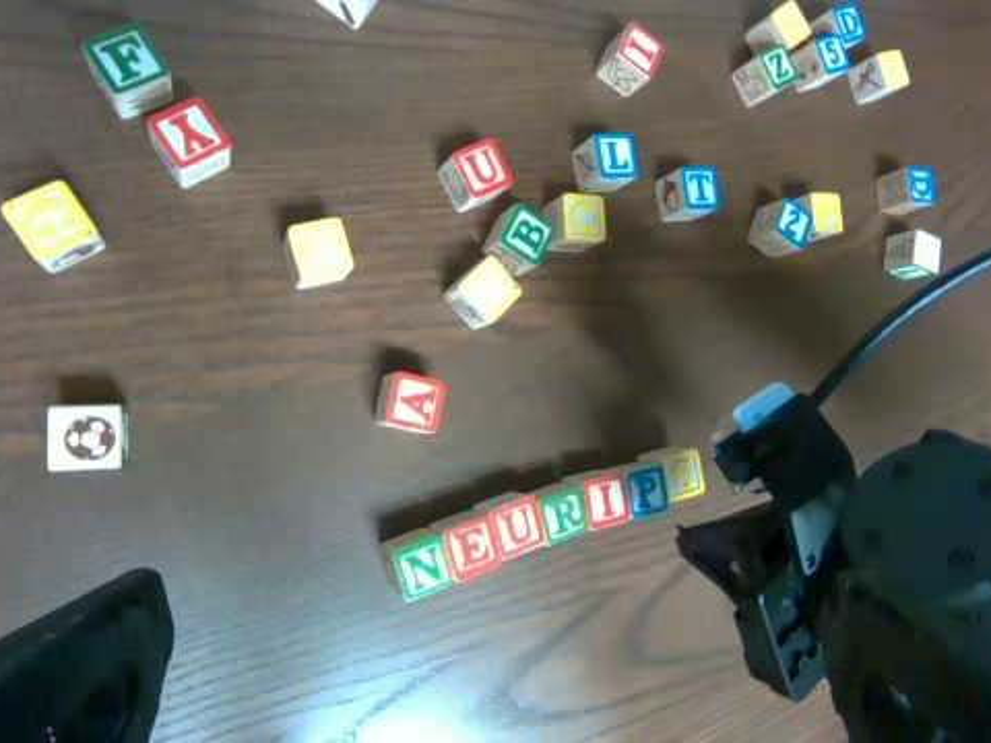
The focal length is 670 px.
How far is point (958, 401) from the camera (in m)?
0.597
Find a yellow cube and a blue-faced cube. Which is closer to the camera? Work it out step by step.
Yellow cube: at (316, 250), depth: about 36.2 cm
Blue-faced cube: at (605, 166), depth: about 43.6 cm
Compare the depths: 36.2 < 43.6
Closer: yellow cube
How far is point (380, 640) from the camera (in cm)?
39.0
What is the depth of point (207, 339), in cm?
36.7
